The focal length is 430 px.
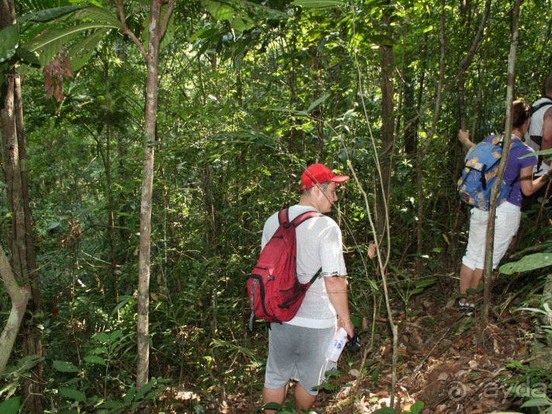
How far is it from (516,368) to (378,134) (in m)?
4.09

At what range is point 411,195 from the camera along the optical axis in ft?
18.4

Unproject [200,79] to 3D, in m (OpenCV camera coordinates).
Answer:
(-0.99, -1.67, 5.61)

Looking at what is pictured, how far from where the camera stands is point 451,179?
5.71 metres

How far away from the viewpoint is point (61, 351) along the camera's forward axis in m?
5.05

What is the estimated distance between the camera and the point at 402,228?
19.2ft

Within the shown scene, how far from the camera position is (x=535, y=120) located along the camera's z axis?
13.3ft

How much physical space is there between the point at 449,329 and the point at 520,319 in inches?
25.1

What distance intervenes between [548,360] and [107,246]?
593 centimetres

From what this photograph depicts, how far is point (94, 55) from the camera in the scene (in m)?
5.60

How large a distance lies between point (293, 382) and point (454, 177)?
10.6 ft

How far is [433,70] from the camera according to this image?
19.7 ft

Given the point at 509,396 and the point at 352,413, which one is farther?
the point at 352,413

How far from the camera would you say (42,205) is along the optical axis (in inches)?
287

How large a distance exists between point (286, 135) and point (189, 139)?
6.08ft

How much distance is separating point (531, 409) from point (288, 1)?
12.5 ft

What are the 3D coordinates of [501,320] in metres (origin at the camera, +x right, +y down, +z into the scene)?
(1.89, 0.95, 3.58)

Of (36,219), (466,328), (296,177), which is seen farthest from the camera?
(36,219)

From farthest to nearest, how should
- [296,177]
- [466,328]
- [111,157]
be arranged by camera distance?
1. [111,157]
2. [296,177]
3. [466,328]

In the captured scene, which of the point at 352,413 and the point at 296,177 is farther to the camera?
the point at 296,177

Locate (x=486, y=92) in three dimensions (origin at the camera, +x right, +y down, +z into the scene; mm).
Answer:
(2670, -1452, 5426)

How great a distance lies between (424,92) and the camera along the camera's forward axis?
6816 mm

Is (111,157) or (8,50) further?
(111,157)
